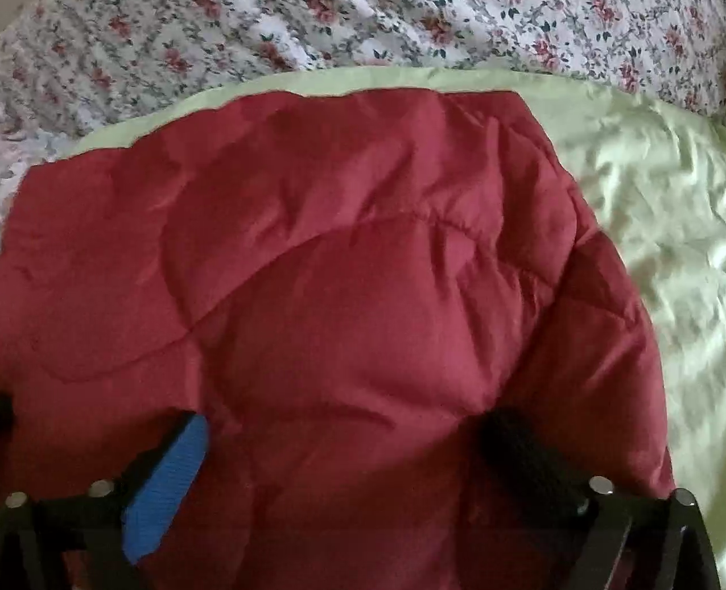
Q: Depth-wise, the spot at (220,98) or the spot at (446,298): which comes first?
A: the spot at (446,298)
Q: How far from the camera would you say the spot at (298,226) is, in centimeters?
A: 12.0 centimeters
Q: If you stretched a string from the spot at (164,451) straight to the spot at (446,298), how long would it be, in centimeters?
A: 9.1 centimeters
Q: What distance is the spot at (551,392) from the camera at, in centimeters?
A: 9.3 centimeters
